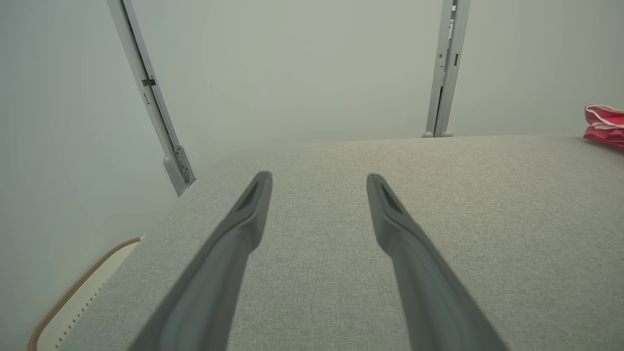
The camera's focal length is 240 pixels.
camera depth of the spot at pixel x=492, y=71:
76.2 cm
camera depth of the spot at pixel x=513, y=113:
81.9 cm
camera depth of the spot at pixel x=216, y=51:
78.0 cm
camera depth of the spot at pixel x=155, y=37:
76.5 cm
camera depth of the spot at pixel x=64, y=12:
49.3 cm
